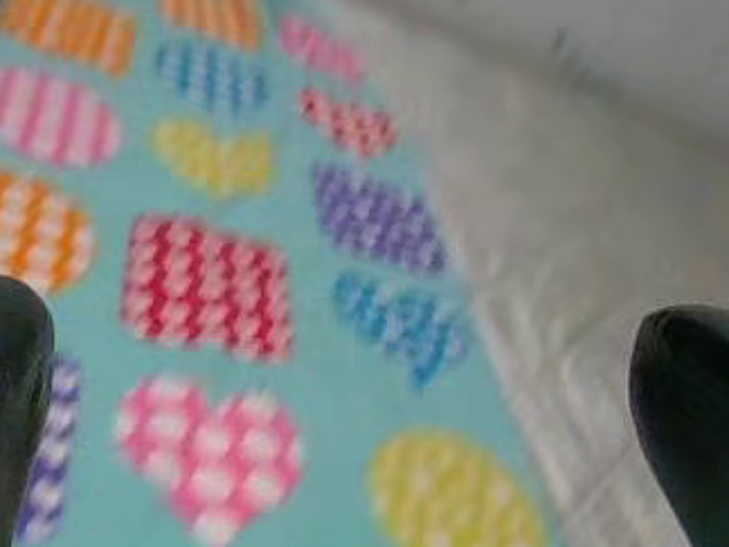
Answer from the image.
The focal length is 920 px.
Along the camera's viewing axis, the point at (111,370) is 0.571 meters out.
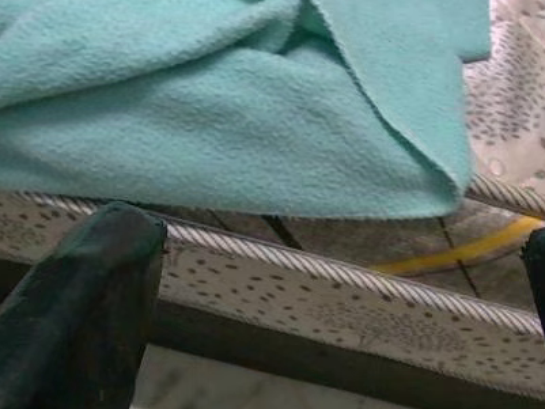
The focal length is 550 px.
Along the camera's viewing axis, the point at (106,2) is 0.246 meters out.
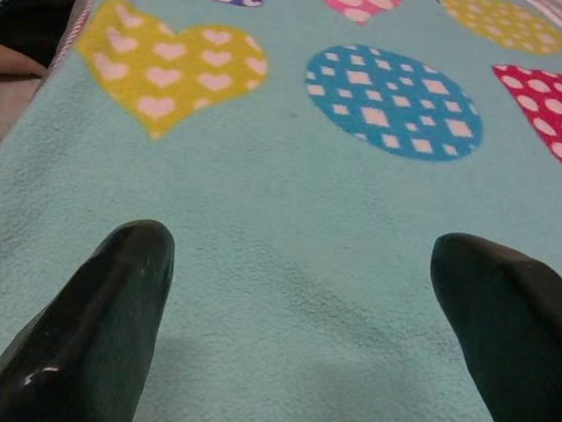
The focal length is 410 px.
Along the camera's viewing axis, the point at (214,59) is 0.269 meters out.
